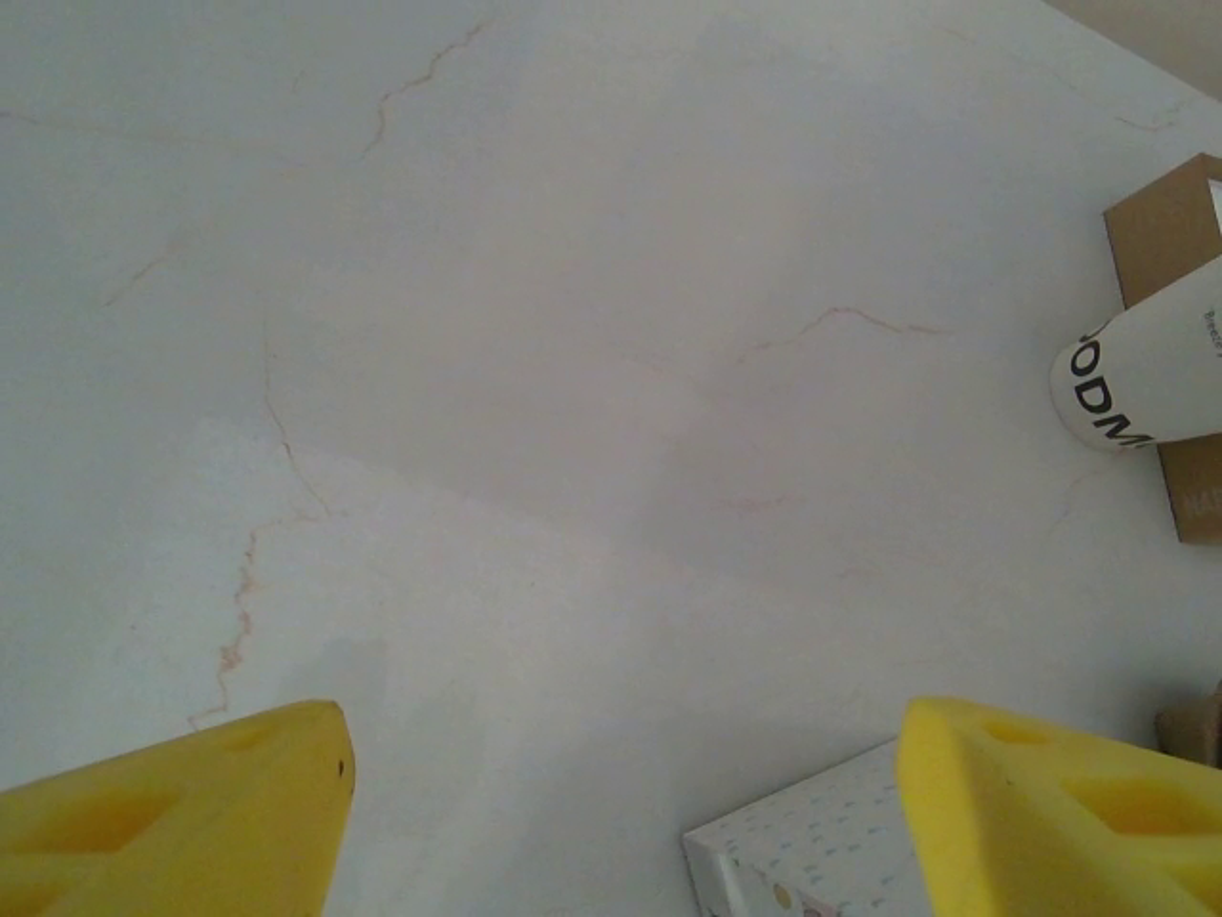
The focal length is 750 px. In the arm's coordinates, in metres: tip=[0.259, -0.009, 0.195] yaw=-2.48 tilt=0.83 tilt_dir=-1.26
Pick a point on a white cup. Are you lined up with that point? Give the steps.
White cup: at (1138, 383)
Where the gripper would land if lowered vertically: (439, 718)
Offset right in the picture ≈ 0.308 m
Offset up in the picture ≈ 0.143 m
Picture right, in the arm's axes = (cos(yaw), sin(yaw)) = (cos(-2.48), sin(-2.48)) = (-0.789, -0.614)
Picture up, in the arm's axes = (-sin(yaw), cos(yaw)) = (0.614, -0.789)
Move = offset right × picture right + offset up × picture up = 0.308 × (-0.789, -0.614) + 0.143 × (0.614, -0.789) = (-0.155, -0.302) m
New position = tip + move = (0.259, -0.009) + (-0.155, -0.302) = (0.104, -0.311) m
Distance to move = √((-0.155)² + (-0.302)²) = 0.339 m
Lined up (within 0.02 m)? 0.339 ≥ 0.02, so no
